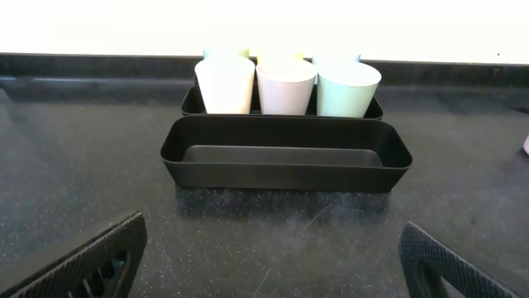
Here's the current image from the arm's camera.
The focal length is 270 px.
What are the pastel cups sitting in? The rear black tray
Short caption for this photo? Pastel cups and black trays on a counter
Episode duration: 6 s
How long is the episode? 6 s
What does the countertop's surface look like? It is dark with fine pale speckles and a few scratches.
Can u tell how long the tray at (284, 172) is Maybe 10.4 inches.
